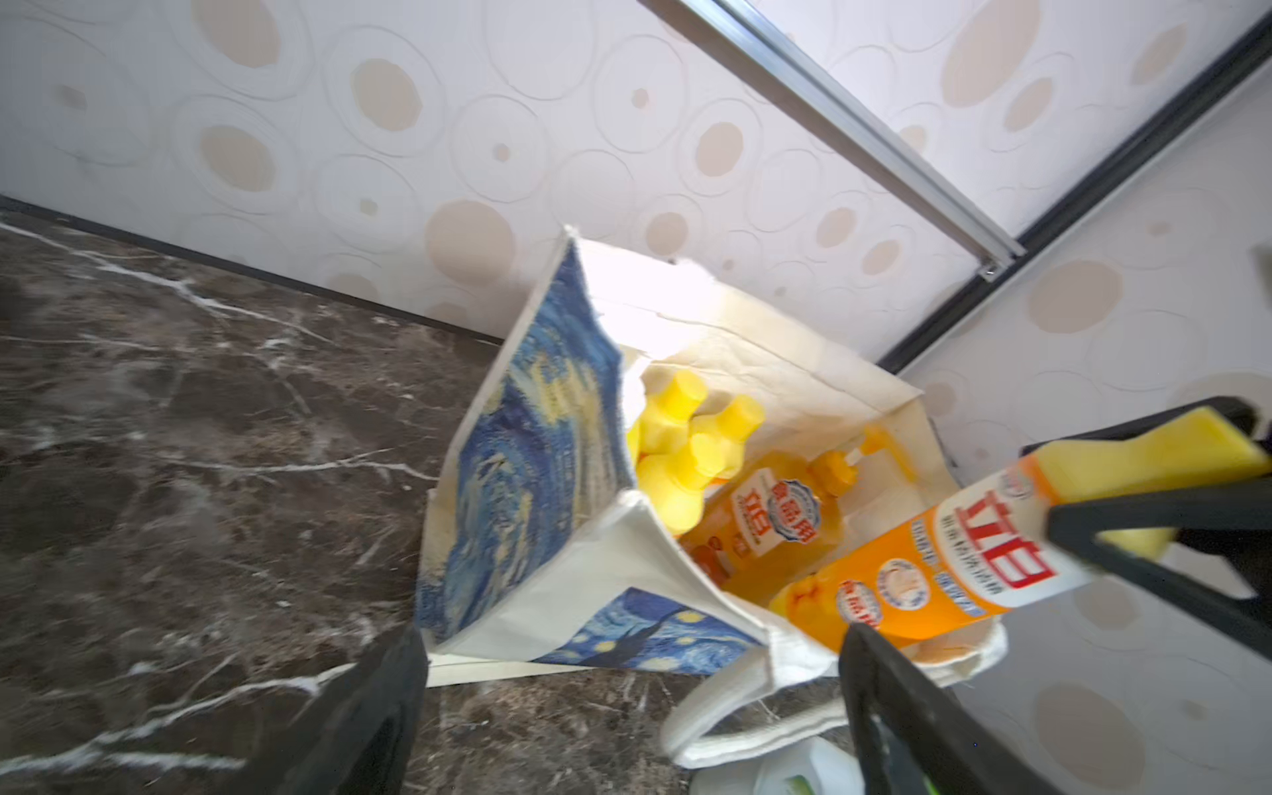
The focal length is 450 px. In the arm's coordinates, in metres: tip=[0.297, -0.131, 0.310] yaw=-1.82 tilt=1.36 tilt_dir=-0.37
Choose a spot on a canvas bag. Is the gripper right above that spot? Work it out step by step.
Canvas bag: pixel (558, 575)
Going straight down, the gripper lands: below the picture
Offset right in the picture ≈ 0.019 m
Offset up in the picture ≈ 0.068 m
Picture right, in the arm's axes = (cos(yaw), sin(yaw)) = (cos(-1.82), sin(-1.82)) = (-0.247, -0.969)
Picture up, in the arm's axes = (-sin(yaw), cos(yaw)) = (0.969, -0.247)
Move = offset right × picture right + offset up × picture up = 0.019 × (-0.247, -0.969) + 0.068 × (0.969, -0.247) = (0.061, -0.035) m
New position = tip + move = (0.297, -0.131) + (0.061, -0.035) = (0.358, -0.166) m
Distance to move = √(0.061² + (-0.035)²) = 0.070 m
Lined up (within 0.02 m)? 0.070 ≥ 0.02, so no
